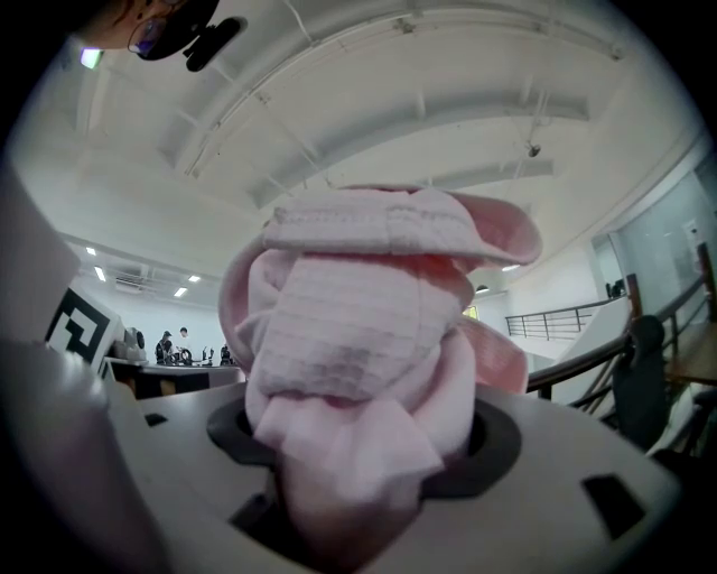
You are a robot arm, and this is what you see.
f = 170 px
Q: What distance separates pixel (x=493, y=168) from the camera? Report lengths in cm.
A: approx. 226.7 centimetres
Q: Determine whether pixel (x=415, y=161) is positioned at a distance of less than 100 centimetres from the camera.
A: no
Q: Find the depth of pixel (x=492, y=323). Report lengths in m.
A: approx. 5.428 metres
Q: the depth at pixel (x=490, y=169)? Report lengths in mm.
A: approx. 2302 millimetres
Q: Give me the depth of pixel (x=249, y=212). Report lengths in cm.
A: approx. 236.6 centimetres
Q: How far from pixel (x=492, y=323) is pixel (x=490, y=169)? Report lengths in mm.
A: approx. 5413 millimetres
